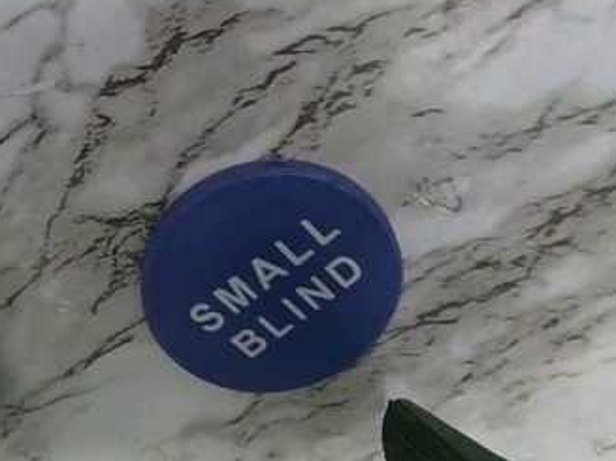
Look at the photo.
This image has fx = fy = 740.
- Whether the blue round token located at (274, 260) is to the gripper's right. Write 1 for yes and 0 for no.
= 1
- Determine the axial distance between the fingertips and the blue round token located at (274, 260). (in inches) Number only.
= 0.4
